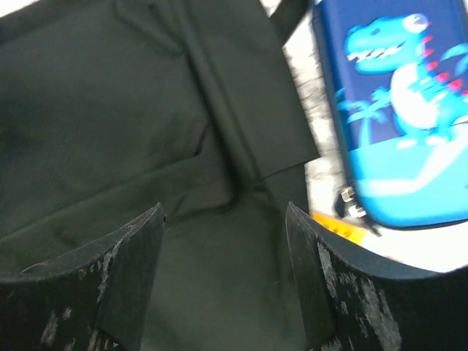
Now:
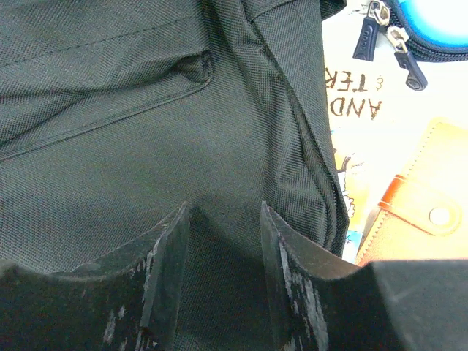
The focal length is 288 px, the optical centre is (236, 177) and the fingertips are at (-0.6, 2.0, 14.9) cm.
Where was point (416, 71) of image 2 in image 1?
[373, 229]
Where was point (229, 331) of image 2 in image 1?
out of view
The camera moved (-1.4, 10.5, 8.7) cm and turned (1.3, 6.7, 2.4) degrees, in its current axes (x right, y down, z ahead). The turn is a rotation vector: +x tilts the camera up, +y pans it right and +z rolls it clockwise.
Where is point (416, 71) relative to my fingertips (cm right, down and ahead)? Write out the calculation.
Same point in image 1: (373, 229)
Lens distortion: small
Without the rotation = (373, 229) rotated by (-1.3, -6.7, -2.4) degrees = (336, 228)
Shift in y = 228 - 71 = 157 px
Pixels from centre = 228 - 177 = 51 px
Depth = (focal length * move down - pixels from centre * move ahead) / shift = (288 * 10.5 - 51 * 8.7) / 157 = (3024 - 443.7) / 157 = 2580.3 / 157 = 16.4 cm
Right of the camera ≈ 10.4 cm
Down from the camera ≈ -6.1 cm
Offset = (right, down, depth) - fingertips = (10.4, -6.1, 16.4) - (-0.6, 2.0, 14.9) = (11.0, -8.1, 1.5) cm
Would the fingertips close on that exact spot? no
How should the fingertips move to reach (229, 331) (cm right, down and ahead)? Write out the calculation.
Same point in image 1: out of view, so can't triangulate
Estimated depth ≈ 15.4 cm
Right of the camera = (x - centre x) * depth / focal length = (229 - 236) * 15.4 / 288 = -0.4 cm
Down from the camera = (y - centre y) * depth / focal length = (331 - 177) * 15.4 / 288 = 8.2 cm
Offset = (right, down, depth) - fingertips = (-0.4, 8.2, 15.4) - (-0.6, 2.0, 14.9) = (0.2, 6.2, 0.5) cm
Would the fingertips close on that exact spot? no
